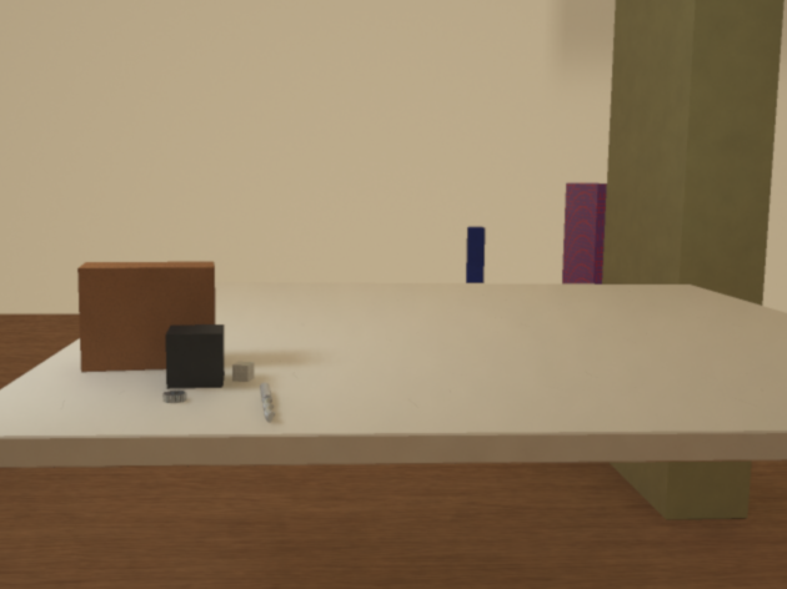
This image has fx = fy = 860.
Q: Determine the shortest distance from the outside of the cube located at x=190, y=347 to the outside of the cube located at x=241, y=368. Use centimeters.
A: 1.0 centimetres.
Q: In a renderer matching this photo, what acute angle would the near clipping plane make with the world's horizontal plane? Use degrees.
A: 82 degrees.
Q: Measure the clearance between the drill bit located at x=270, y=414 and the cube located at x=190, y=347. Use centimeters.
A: 4.7 centimetres.
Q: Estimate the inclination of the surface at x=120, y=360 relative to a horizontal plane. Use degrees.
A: 90 degrees.
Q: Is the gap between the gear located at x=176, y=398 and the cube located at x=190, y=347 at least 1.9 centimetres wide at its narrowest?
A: Yes.
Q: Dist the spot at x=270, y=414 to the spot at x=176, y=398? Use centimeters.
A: 12.5 centimetres.
